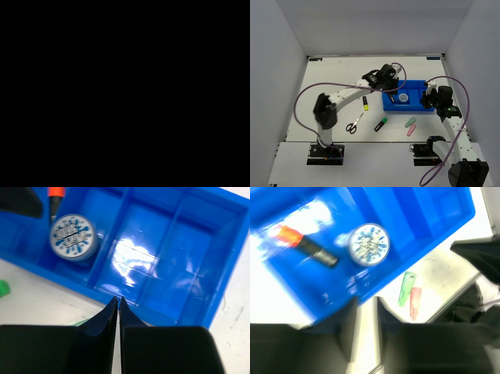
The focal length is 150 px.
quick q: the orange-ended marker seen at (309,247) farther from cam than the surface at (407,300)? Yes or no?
no

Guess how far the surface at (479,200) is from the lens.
~39 cm

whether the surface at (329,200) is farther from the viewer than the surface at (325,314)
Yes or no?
yes

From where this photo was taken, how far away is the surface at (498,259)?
~18 cm

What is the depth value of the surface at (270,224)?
~24 cm

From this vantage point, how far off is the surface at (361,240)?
~23 cm

